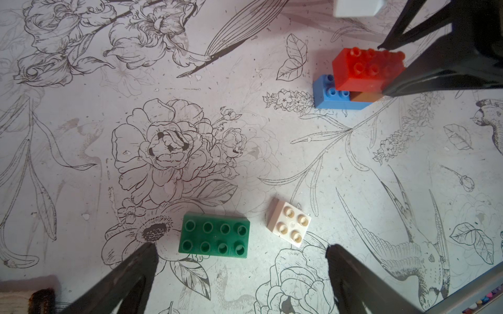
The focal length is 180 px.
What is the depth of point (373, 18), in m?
0.253
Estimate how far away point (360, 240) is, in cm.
20.4
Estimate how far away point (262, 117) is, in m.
0.210
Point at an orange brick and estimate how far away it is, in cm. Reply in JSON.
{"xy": [365, 96], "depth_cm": 19.7}
